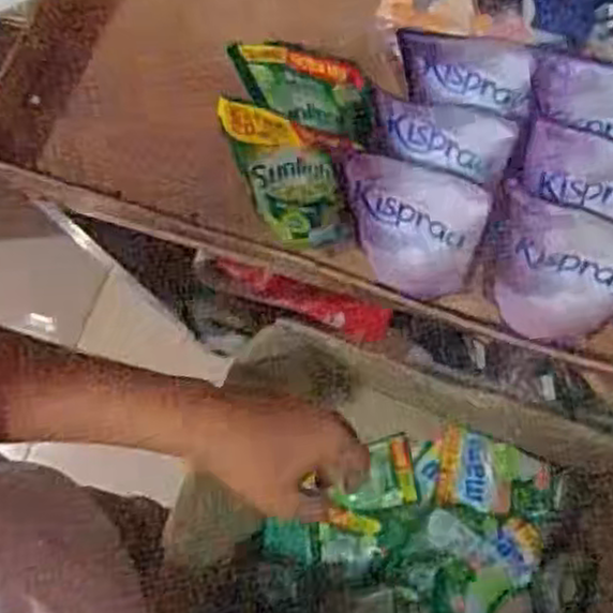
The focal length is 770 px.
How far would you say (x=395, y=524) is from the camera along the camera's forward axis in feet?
2.85

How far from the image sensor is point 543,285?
537mm

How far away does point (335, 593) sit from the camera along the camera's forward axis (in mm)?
849

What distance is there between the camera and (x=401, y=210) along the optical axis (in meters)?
0.53

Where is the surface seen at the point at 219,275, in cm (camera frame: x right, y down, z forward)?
(-12.1, -5.1, 115.8)

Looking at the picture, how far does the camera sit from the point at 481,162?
1.731 ft

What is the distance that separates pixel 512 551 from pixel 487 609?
2.52 inches

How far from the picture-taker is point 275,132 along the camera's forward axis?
54.2 centimetres

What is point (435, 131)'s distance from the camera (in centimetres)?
53.3

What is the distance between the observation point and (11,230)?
1605 millimetres

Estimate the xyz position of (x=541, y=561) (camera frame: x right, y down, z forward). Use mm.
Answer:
(259, 272, 835)

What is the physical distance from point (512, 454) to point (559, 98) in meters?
0.49

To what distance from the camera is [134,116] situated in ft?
2.99

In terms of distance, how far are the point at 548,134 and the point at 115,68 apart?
0.58 meters

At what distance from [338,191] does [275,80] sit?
9.6 centimetres

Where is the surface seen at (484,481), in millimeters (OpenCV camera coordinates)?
(206, 194, 870)
